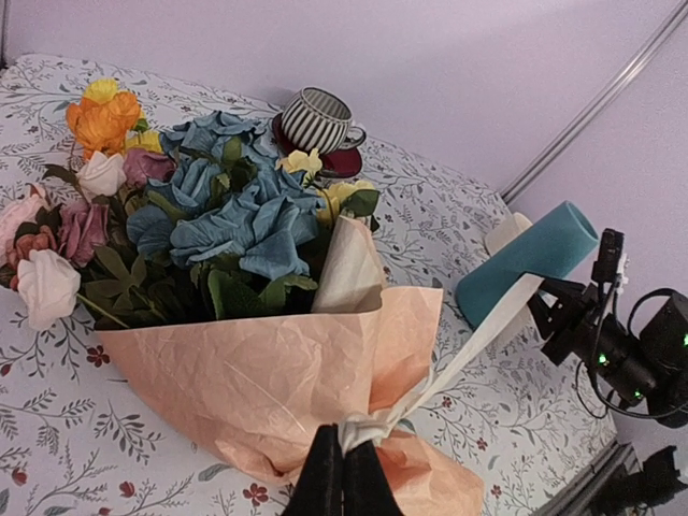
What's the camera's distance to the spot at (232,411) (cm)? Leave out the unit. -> 20.0
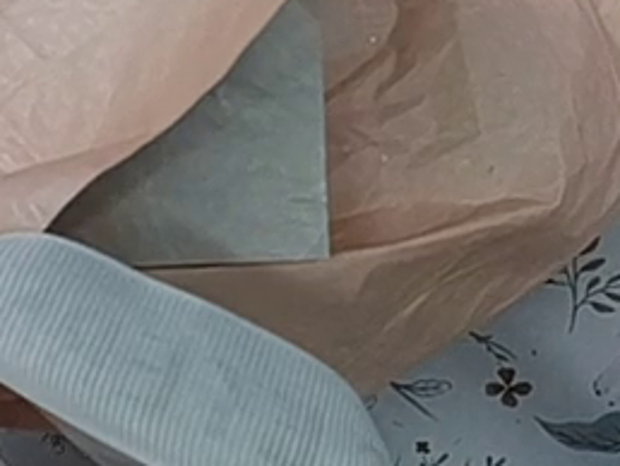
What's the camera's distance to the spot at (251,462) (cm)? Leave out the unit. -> 8.7
